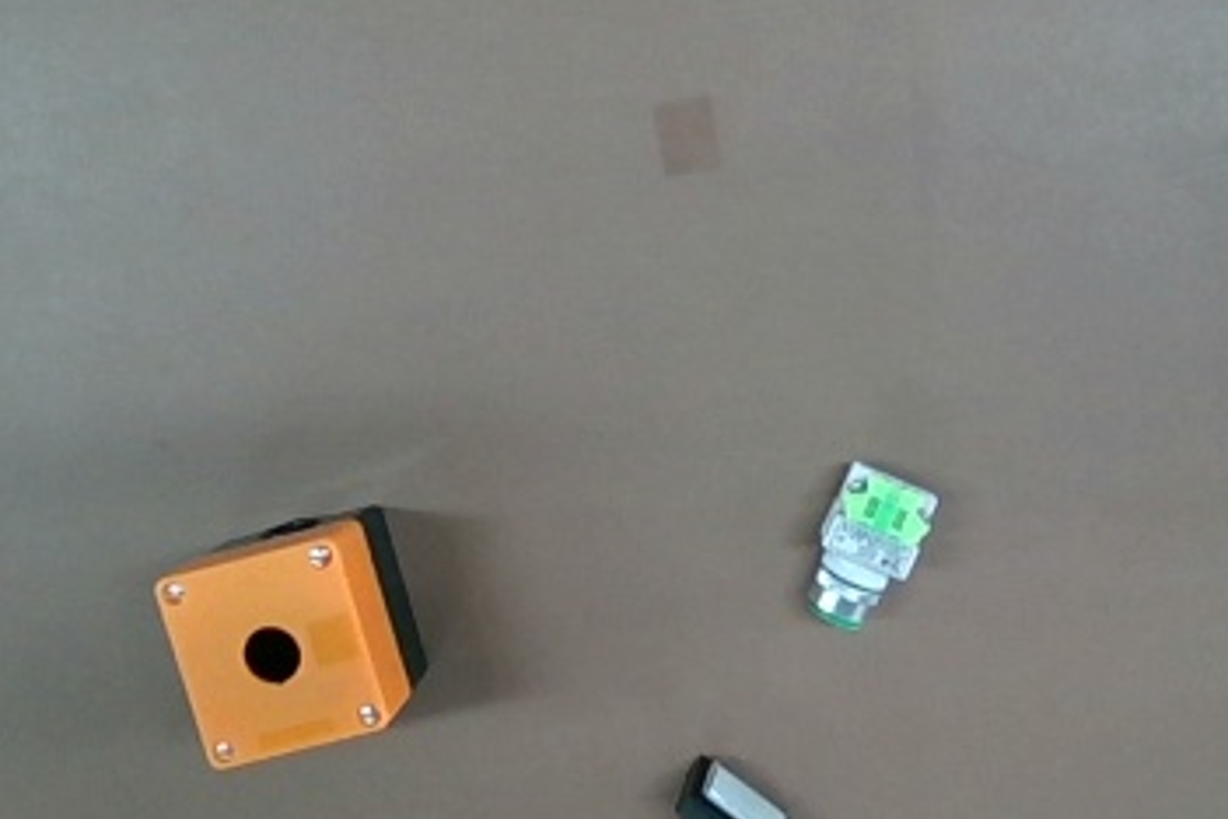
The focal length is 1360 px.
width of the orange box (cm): 8.7
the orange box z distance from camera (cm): 50.6
